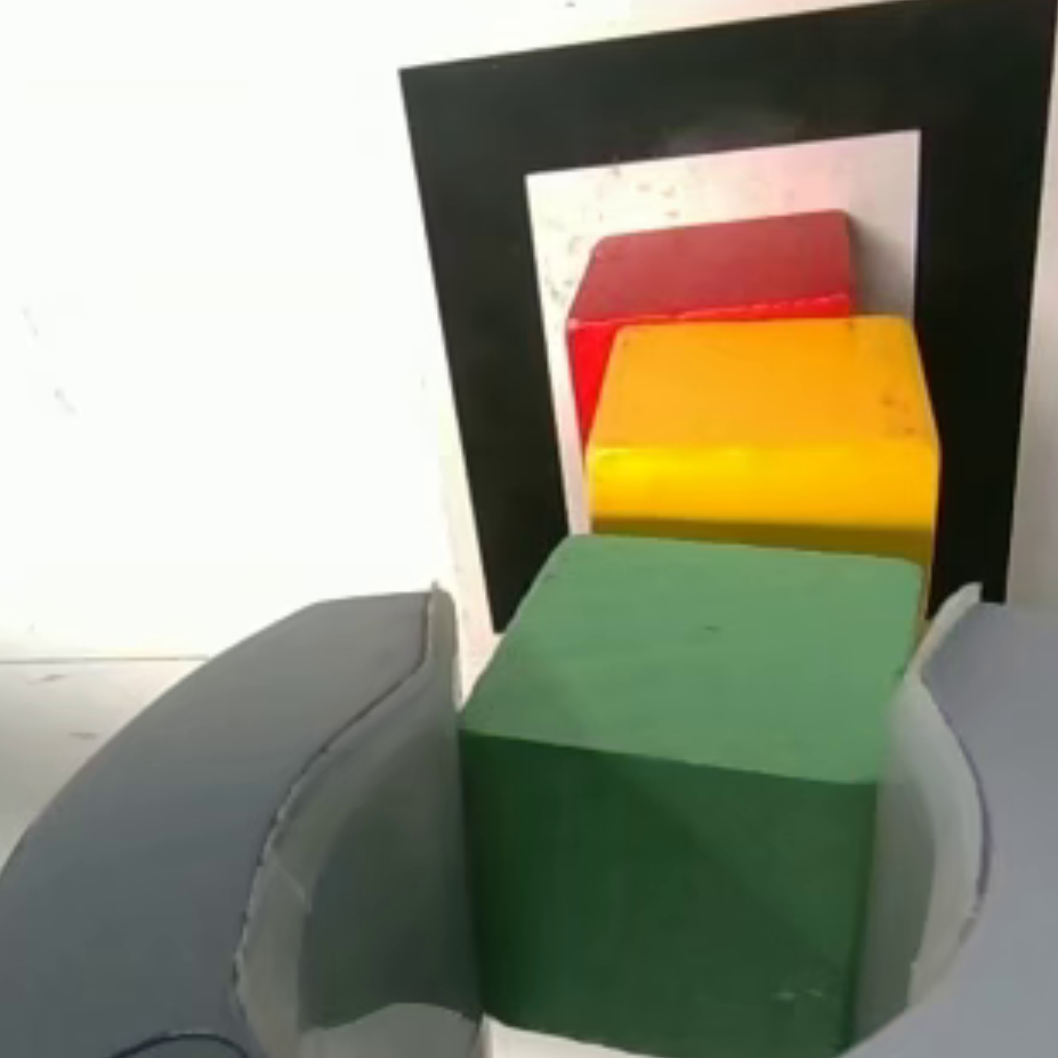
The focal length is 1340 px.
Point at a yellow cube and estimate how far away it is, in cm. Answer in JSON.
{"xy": [765, 436], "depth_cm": 15.4}
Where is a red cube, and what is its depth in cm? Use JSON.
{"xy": [782, 265], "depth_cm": 19.5}
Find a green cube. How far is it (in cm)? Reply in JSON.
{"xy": [676, 713], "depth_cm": 11.5}
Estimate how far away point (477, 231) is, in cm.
22.3
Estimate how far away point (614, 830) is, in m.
0.115
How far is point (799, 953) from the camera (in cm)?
11.5
